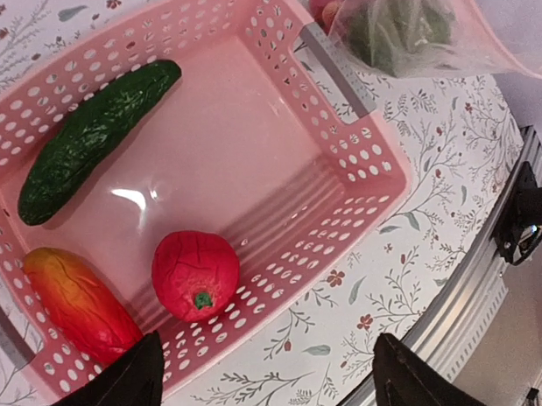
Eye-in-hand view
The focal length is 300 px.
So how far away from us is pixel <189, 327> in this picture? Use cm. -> 20.3
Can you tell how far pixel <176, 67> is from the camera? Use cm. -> 21.8
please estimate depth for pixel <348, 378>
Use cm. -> 27.0
